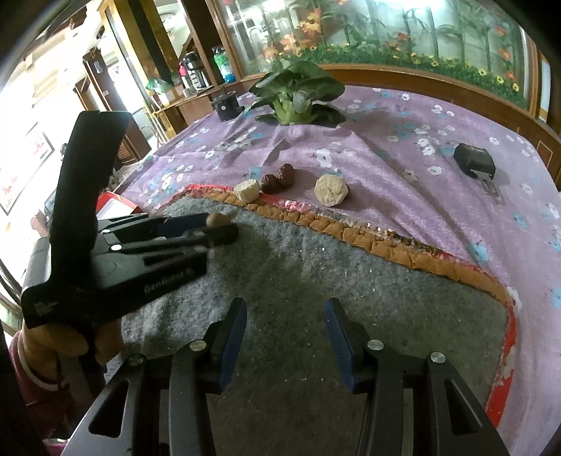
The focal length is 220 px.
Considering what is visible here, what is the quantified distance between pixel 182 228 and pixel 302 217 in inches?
4.20

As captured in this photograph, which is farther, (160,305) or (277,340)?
(160,305)

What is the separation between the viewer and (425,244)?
0.444 feet

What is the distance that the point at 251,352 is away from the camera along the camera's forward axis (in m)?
0.131

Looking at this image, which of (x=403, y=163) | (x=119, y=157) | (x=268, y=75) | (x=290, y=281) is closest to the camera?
(x=290, y=281)

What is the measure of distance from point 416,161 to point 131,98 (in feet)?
15.020

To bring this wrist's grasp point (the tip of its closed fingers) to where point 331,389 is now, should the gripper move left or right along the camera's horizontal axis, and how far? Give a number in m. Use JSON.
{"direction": "right", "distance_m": 0.028}

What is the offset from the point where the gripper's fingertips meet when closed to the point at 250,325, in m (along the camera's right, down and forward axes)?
(-0.024, 0.016, 0.013)

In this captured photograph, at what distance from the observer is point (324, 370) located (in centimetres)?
11.4

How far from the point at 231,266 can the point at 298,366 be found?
0.096 m

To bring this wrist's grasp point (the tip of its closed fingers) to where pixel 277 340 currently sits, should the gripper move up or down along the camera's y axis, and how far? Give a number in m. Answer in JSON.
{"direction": "down", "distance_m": 0.022}

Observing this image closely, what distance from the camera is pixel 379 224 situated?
16.0 cm

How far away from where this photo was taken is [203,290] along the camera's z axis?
0.168 metres

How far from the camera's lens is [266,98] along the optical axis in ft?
0.922

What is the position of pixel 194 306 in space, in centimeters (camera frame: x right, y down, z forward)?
(-7.1, 4.6, 16.1)

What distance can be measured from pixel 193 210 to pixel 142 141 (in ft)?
12.759

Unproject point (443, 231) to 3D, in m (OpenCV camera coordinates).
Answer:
(0.130, -0.015, 0.139)

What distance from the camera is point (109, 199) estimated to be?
1.211 ft

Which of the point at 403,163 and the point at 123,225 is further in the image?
the point at 403,163

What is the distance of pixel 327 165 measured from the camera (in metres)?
0.224

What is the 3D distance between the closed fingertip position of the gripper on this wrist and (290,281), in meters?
0.029

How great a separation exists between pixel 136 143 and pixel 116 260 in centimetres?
397.7

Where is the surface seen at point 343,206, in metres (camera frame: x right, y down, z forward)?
(0.052, -0.038, 0.181)

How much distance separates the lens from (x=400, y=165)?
20.7cm

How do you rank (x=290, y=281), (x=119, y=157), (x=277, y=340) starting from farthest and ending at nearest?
1. (x=119, y=157)
2. (x=290, y=281)
3. (x=277, y=340)

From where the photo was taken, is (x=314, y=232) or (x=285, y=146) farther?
(x=285, y=146)

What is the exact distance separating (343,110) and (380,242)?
31.2 centimetres
